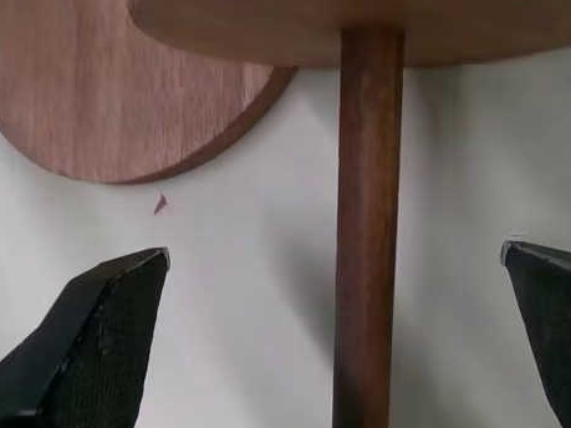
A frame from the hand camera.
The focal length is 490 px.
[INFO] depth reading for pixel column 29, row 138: 17.1 cm
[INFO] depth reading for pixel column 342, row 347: 9.4 cm
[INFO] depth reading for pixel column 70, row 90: 16.5 cm
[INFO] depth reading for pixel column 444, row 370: 12.4 cm
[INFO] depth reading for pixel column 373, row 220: 9.0 cm
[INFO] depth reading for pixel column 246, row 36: 10.3 cm
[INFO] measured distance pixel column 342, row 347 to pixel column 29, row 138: 13.7 cm
